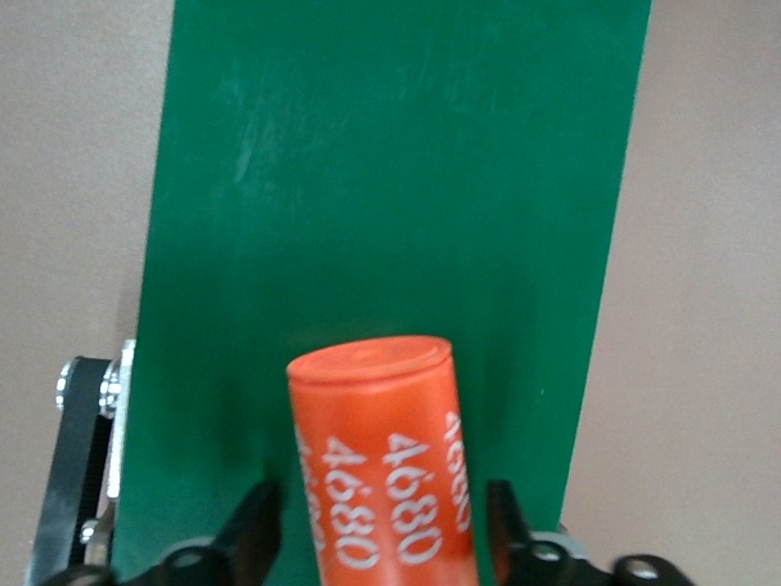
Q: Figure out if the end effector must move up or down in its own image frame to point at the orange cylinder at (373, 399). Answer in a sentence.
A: In this camera frame, the fingers aim at the orange cylinder once they move up.
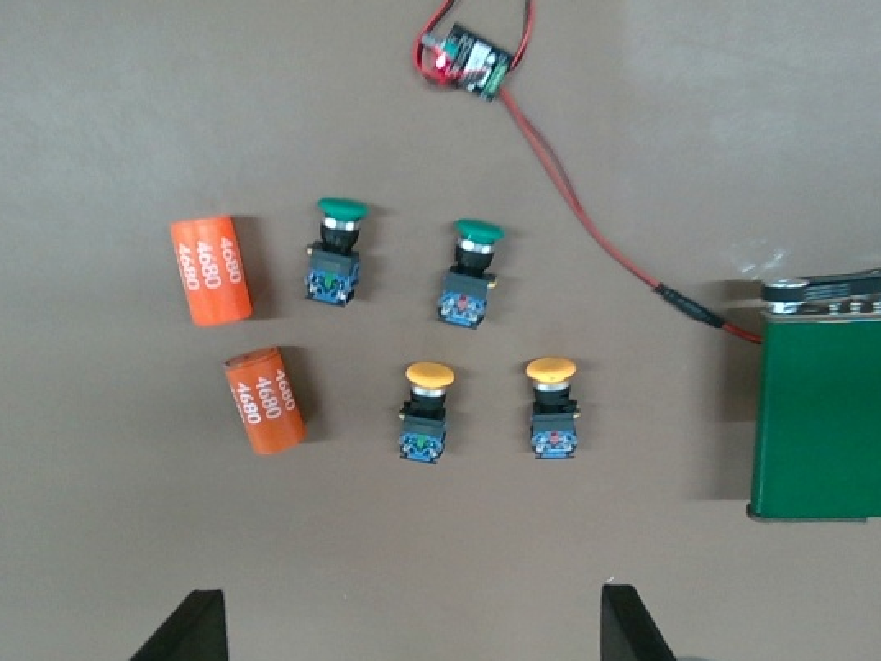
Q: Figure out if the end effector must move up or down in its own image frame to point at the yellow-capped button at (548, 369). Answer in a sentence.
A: In this camera frame, the fingers aim at the yellow-capped button at (548, 369) once they move up.
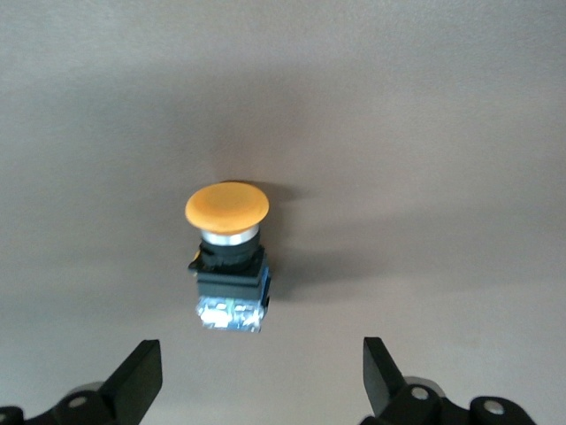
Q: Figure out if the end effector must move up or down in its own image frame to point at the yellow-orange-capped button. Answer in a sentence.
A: In this camera frame, the fingers aim at the yellow-orange-capped button once they move up.
